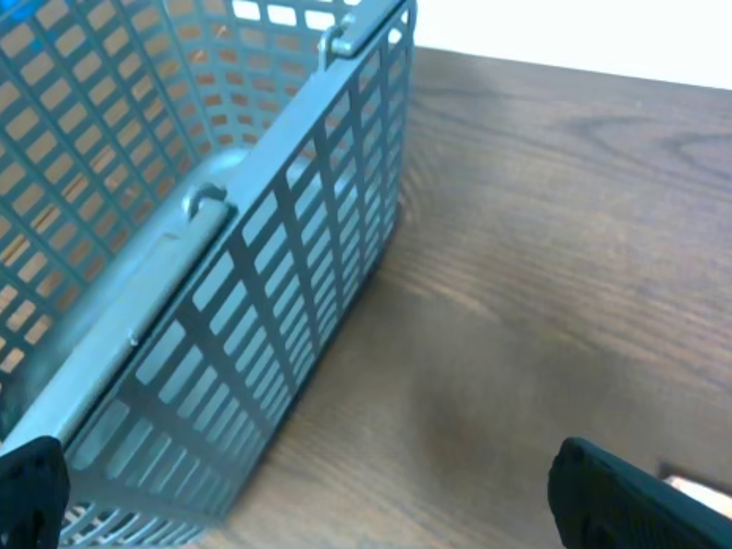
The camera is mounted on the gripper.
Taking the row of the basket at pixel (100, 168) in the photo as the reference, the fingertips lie below it.
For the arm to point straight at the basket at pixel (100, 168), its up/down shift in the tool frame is 1.3 in down.
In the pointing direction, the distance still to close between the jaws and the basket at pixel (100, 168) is 15.0 in.
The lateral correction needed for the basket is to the left.
